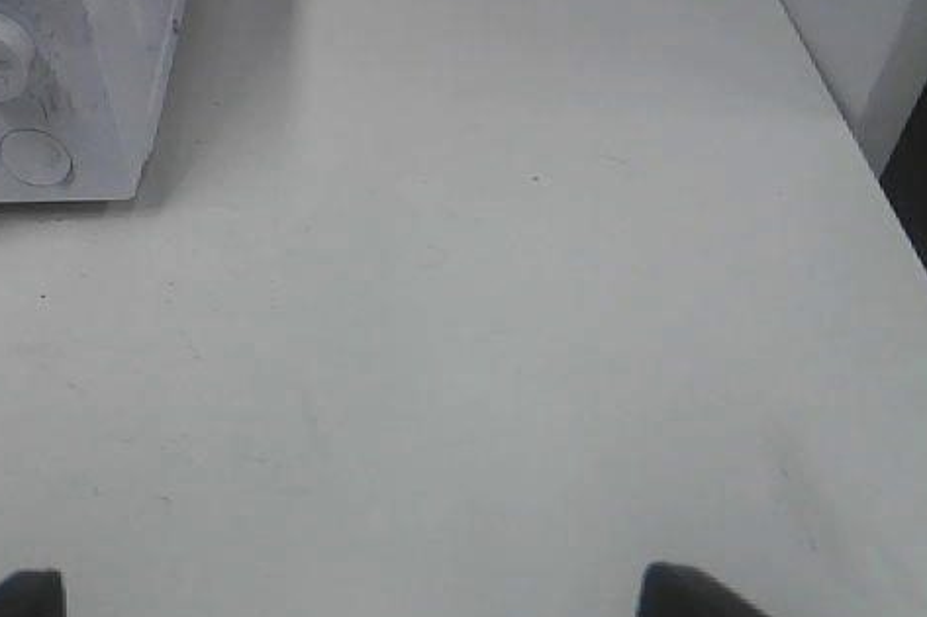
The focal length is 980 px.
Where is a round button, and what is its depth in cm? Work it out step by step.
Location: (32, 155)
Opposite edges: (0, 157), (71, 157)
Size in pixels = 71 - 0 = 71 px
Physical size ~ 3.6 cm
Depth = focal length * physical size / size in pixels = 980 * 3.6 / 71 = 49.7 cm
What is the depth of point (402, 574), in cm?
39.6
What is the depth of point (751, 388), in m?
0.450
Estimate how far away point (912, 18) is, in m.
0.525
